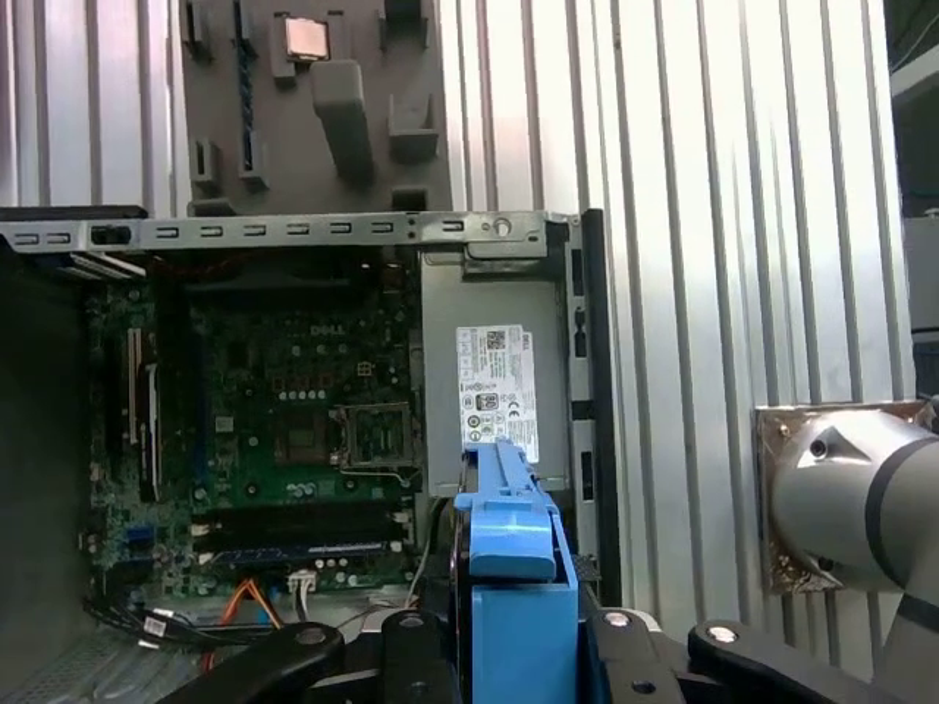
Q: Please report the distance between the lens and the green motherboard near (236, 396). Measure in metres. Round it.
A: 0.45 metres
